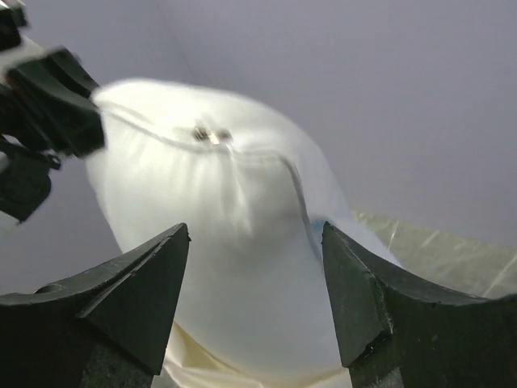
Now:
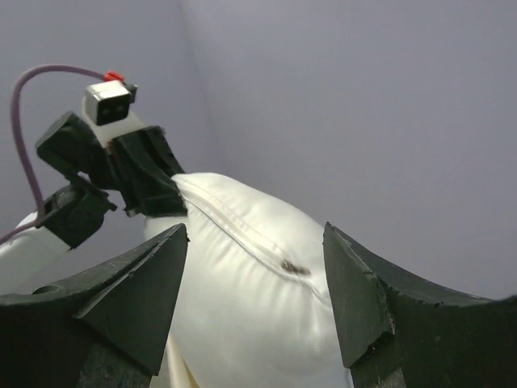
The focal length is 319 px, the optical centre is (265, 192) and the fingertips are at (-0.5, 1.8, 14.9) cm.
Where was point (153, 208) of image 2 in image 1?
[84, 144]
